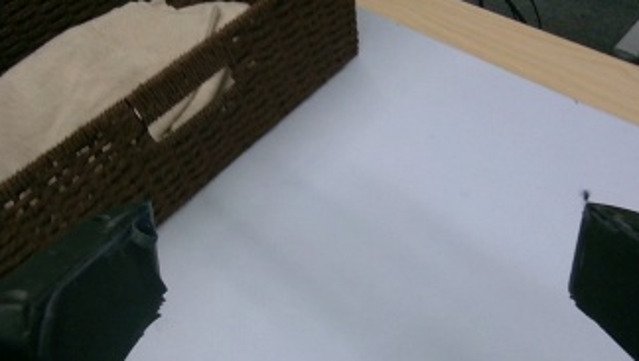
Q1. If I'm looking through this camera, how far away is the point at (322, 28)? [centimetres] Number only.
A1. 38.7

Q2. Who's farther from the camera here, the point at (436, 146) or the point at (16, 178)?
A2. point at (436, 146)

Q3. Guess how far the point at (304, 89) is from the lens. [centimetres] Number only.
A3. 41.3

